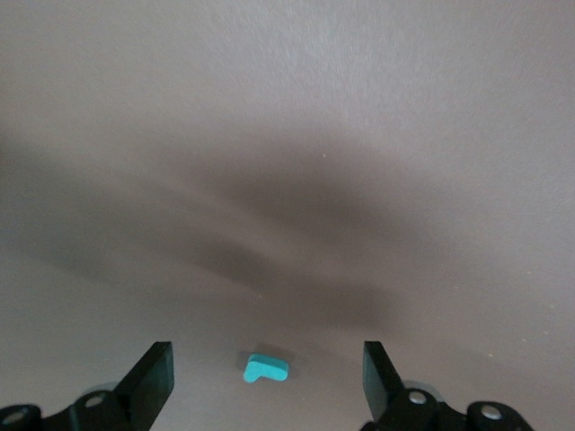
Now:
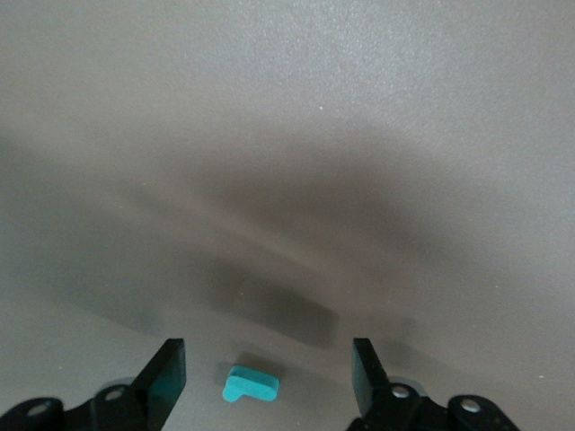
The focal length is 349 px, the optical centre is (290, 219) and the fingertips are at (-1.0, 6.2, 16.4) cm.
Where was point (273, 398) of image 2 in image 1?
[285, 377]
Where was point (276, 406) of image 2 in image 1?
[287, 385]
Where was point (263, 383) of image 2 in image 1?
[277, 365]
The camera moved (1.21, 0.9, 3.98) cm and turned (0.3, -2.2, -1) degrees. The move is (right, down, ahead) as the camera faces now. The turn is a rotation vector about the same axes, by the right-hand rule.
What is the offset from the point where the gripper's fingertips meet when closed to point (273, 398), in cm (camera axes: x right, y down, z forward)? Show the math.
In image 1: (285, 377)
Lens distortion: small
With the camera's turn undone = (285, 377) rotated by (-0.3, 2.2, 1) degrees = (296, 379)
Disparity in x = 296 - 273 = 23 px
Pixels from centre = 296 - 290 = 6 px
Depth = (focal length · move right - pixels from centre · move ahead) / disparity = (349 · 1.21 - 6 · 3.98) / 23 = (422.29 - 23.88) / 23 = 398.41 / 23 = 17.3 cm
Right of the camera = (x - centre x) · depth / focal length = (273 - 290) · 17.3 / 349 = -0.8 cm
Down from the camera = (y - centre y) · depth / focal length = (398 - 219) · 17.3 / 349 = 8.9 cm
Offset = (right, down, depth) - fingertips = (-0.8, 8.9, 17.3) - (-1.0, 6.2, 16.4) = (0.2, 2.7, 0.9) cm
Would the fingertips close on that exact spot? no
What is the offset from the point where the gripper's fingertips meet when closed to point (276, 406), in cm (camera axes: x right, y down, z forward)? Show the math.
In image 1: (287, 385)
Lens distortion: small
With the camera's turn undone = (287, 385) rotated by (-0.3, 2.2, 1) degrees = (297, 387)
Disparity in x = 297 - 276 = 21 px
Pixels from centre = 297 - 290 = 7 px
Depth = (focal length · move right - pixels from centre · move ahead) / disparity = (349 · 1.21 - 7 · 3.98) / 21 = (422.29 - 27.86) / 21 = 394.43 / 21 = 18.8 cm
Right of the camera = (x - centre x) · depth / focal length = (276 - 290) · 18.8 / 349 = -0.8 cm
Down from the camera = (y - centre y) · depth / focal length = (406 - 219) · 18.8 / 349 = 10.1 cm
Offset = (right, down, depth) - fingertips = (-0.8, 10.1, 18.8) - (-1.0, 6.2, 16.4) = (0.2, 3.9, 2.4) cm
Would the fingertips close on that exact spot? no
